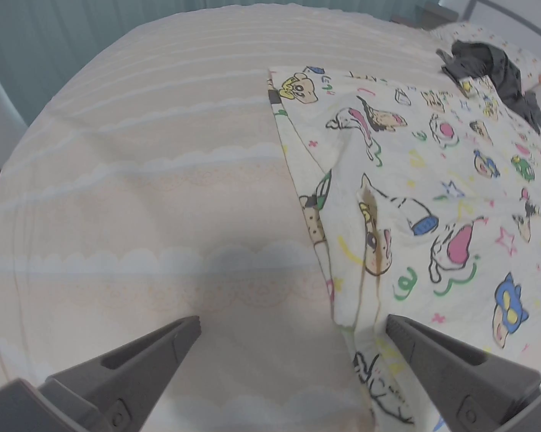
Is the spot at pixel (410, 73) further away from the camera than the spot at pixel (192, 316)? Write 1 for yes and 0 for no.
1

What distance is the spot at pixel (227, 348) from the camera at in cm?
8.2 centimetres

Estimate the true distance between the spot at pixel (184, 178) and the spot at pixel (192, 316). Answer in cm.
9.0 centimetres

